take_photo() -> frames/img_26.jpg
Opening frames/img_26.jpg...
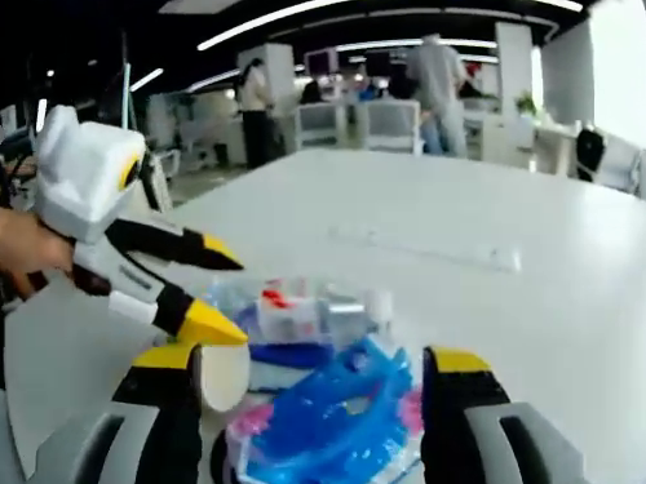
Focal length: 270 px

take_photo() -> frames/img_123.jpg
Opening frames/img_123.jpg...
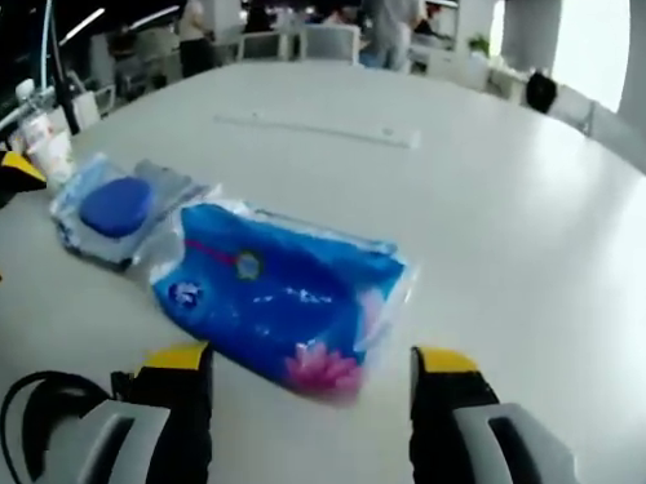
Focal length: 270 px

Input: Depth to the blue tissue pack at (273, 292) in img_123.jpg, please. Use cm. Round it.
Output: The camera sees the blue tissue pack at (273, 292) in img_123.jpg at a depth of 14 cm.
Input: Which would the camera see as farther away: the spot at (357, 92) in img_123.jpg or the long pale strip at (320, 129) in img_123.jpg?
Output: Ranking the spot at (357, 92) in img_123.jpg and the long pale strip at (320, 129) in img_123.jpg by depth, the farther comes out as the spot at (357, 92) in img_123.jpg.
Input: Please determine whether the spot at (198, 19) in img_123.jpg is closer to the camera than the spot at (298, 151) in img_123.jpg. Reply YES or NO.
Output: NO
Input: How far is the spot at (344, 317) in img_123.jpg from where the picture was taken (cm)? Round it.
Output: The estimated depth of the spot at (344, 317) in img_123.jpg from the camera is 13 cm.
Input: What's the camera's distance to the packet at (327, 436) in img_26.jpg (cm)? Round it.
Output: The packet at (327, 436) in img_26.jpg lies at roughly 14 cm from the camera.
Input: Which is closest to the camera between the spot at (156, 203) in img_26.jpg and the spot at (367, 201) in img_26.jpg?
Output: Of the two, the spot at (156, 203) in img_26.jpg and the spot at (367, 201) in img_26.jpg, the one nearest the camera is the spot at (367, 201) in img_26.jpg.
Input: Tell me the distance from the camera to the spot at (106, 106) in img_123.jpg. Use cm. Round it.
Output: By my estimate, the spot at (106, 106) in img_123.jpg is 177 cm from the camera.
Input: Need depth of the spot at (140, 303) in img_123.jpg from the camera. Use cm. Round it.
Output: The depth of the spot at (140, 303) in img_123.jpg is 15 cm.
